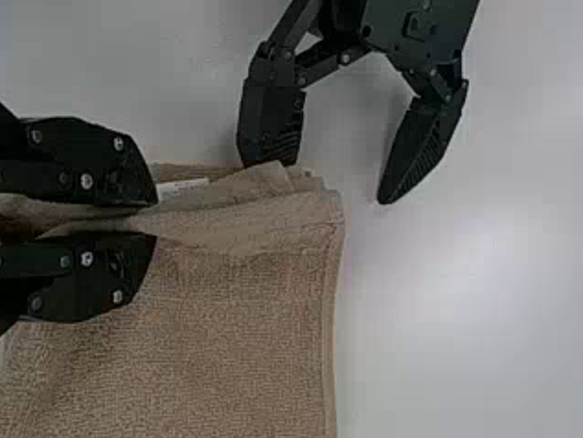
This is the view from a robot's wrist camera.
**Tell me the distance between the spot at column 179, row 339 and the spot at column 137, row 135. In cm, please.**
12.0

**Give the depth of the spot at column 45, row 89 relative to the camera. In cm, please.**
21.5

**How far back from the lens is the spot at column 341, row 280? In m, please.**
0.284

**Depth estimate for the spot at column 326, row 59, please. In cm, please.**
21.2

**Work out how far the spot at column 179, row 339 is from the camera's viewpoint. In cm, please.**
22.0

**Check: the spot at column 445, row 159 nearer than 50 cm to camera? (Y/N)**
Y

